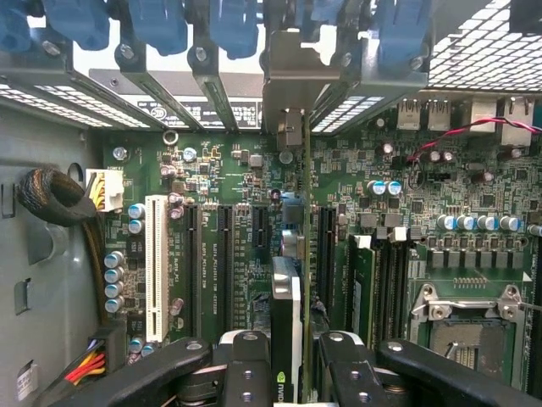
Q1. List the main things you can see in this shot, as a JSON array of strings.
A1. ["green motherboard", "black gripper fingers", "card held upright in the gripper", "white expansion slot", "black expansion slots", "cpu socket", "capacitors", "bundled cables", "red wire", "blue plastic clips", "metal case"]

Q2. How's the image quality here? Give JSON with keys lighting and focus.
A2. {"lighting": "bright enough to see the board, with brighter light coming through the case openings", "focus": "mostly clear, fine print is hard to read"}

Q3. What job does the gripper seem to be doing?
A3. inserting or removing an expansion card

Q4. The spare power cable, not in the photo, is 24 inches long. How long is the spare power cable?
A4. 24 inches

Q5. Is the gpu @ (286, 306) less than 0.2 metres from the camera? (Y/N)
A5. Y.

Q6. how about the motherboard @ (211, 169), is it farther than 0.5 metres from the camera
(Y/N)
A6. N.

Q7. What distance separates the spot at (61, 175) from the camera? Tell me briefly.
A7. Maybe 0.159 metres.

